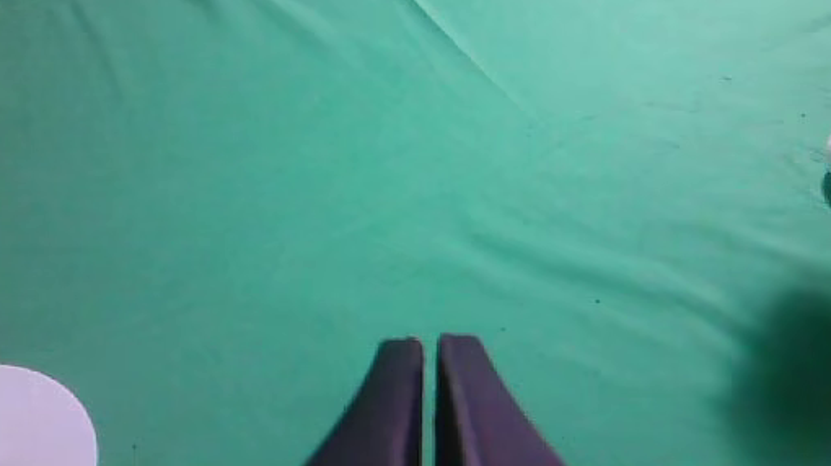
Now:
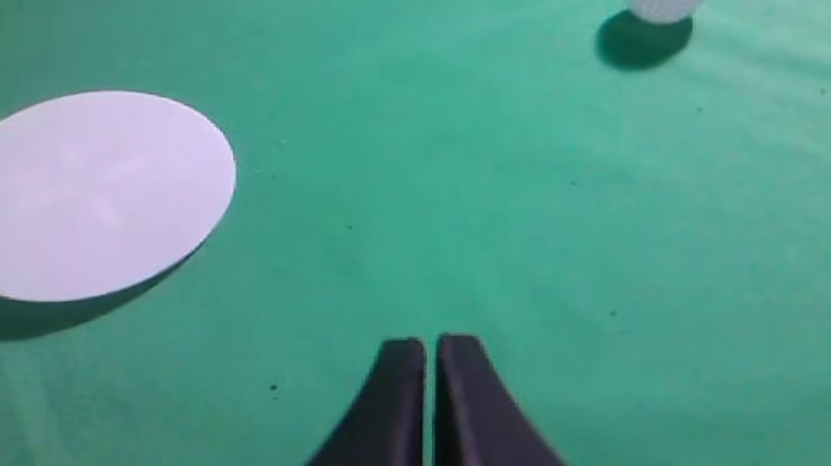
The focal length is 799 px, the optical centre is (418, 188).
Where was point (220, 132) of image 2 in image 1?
[74, 400]
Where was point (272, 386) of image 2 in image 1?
out of view
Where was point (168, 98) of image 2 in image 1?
[16, 360]
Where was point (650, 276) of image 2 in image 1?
out of view
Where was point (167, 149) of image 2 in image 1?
[22, 428]
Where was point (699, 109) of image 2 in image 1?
[502, 329]
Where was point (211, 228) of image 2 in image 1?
out of view
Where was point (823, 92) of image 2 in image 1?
[596, 301]
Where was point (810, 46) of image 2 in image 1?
[584, 253]
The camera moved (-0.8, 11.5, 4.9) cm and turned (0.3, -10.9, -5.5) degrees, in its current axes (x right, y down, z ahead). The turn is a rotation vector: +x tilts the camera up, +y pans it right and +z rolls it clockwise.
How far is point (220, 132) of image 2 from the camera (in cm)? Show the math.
In image 1: (74, 400)
Lens distortion: small
Corrected for the turn = (74, 400) rotated by (-0.3, 10.9, 5.5) degrees = (225, 366)
Disparity in y = 366 − 132 = 234 px
Pixels from centre = 366 − 188 = 178 px
Depth = (focal length × move down − pixels from centre × move ahead) ÷ disparity = (799 × 11.5 − 178 × 4.9) ÷ 234 = (9188.5 − 872.2) ÷ 234 = 8316.3 ÷ 234 = 35.5 cm
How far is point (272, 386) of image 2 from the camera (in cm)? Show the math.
In image 1: out of view, so can't triangulate
Estimated depth ≈ 26.9 cm
